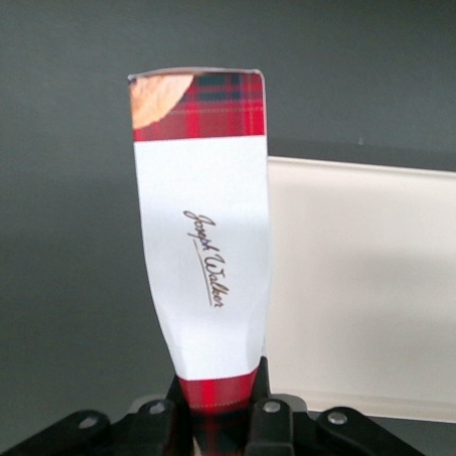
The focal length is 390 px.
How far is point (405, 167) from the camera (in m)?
0.369
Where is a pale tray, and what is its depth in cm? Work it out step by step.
Pixel: (409, 291)
Edge pixels: (406, 417), (426, 172)
Apparent span = √((426 - 406)² + (417 - 172)²) = 246 px
True span ≈ 26.6 cm
Distance = focal length × true span / apparent span = 390 × 26.6 / 246 = 42.2 cm
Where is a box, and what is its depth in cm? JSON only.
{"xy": [204, 243], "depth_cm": 11.6}
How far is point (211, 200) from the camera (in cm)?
11.3
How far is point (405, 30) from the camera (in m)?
0.346
